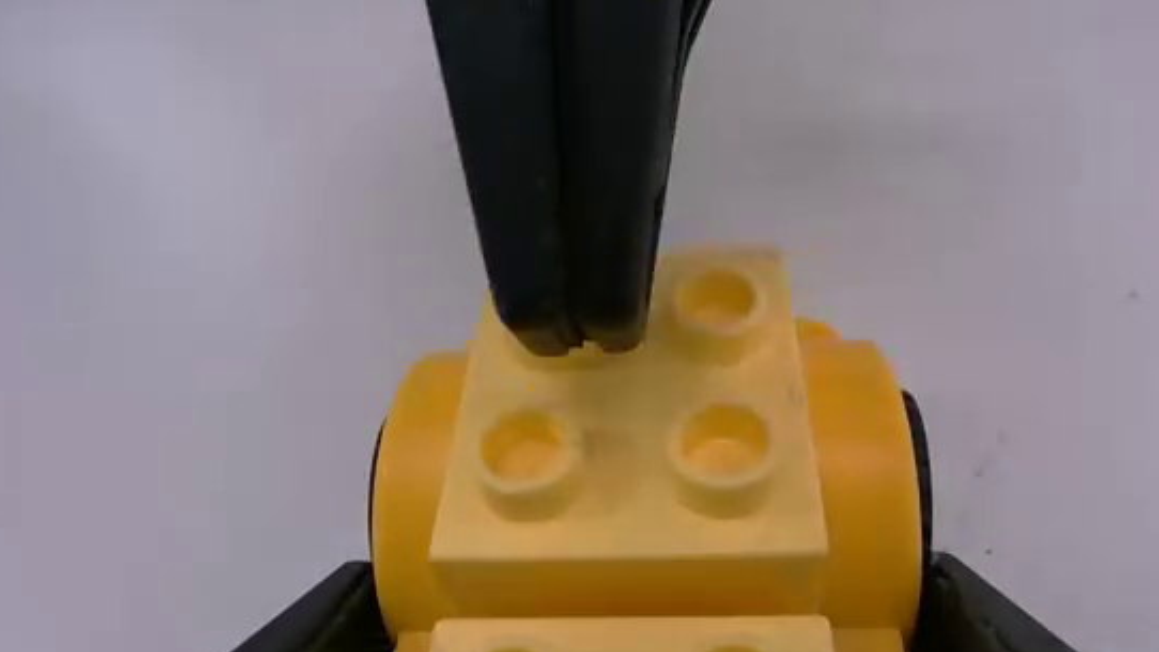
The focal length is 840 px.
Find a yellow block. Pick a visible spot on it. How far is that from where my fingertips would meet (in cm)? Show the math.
Where the fingertips would meet: at (646, 605), depth ≈ 9.5 cm
Yellow block: at (640, 482), depth ≈ 7.3 cm
Ahead = object depth − fingertip depth = 7.3 − 9.5 = -2.2 cm
Right of the fingertips ≈ -0.1 cm
Down from the fingertips ≈ -1.9 cm
Distance = √(ahead² + right² + down²) = √((-2.2)² + (-0.1)² + (-1.9)²) = 2.9 cm
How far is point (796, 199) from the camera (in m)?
0.158
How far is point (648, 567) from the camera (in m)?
0.069
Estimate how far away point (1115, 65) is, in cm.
17.8
